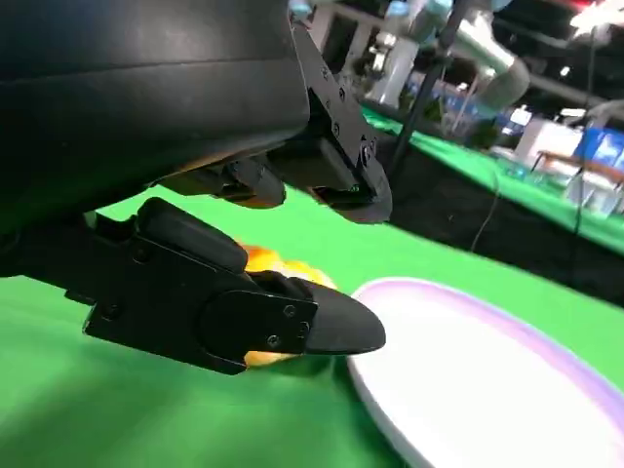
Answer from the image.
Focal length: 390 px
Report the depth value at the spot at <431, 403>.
about 211 millimeters
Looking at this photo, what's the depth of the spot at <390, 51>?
about 1404 millimeters
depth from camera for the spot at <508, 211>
about 805 millimeters
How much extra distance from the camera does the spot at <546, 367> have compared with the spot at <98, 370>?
about 116 millimeters
